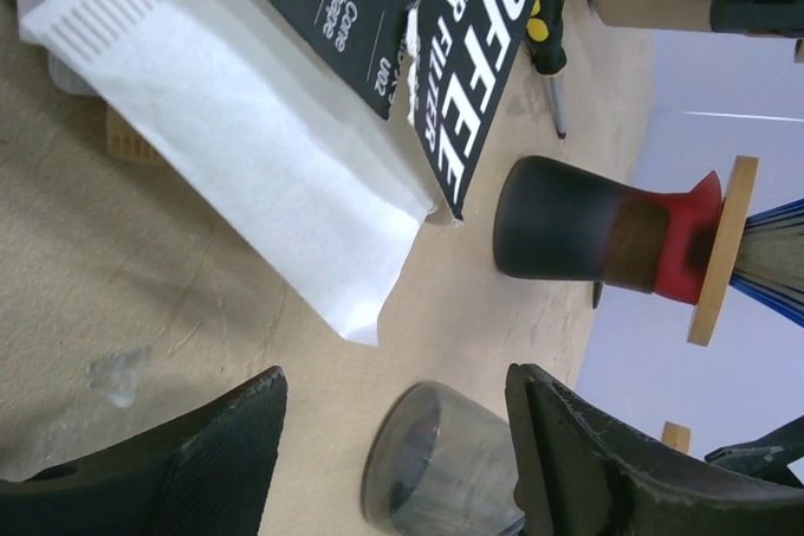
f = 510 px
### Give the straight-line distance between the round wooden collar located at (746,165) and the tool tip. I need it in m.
0.246 m

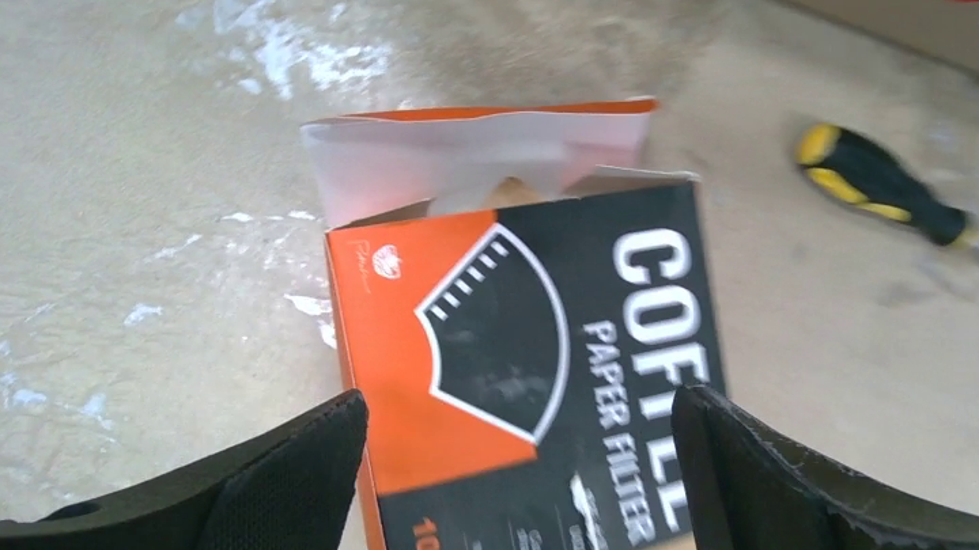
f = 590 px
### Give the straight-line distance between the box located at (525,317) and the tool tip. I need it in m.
0.057 m

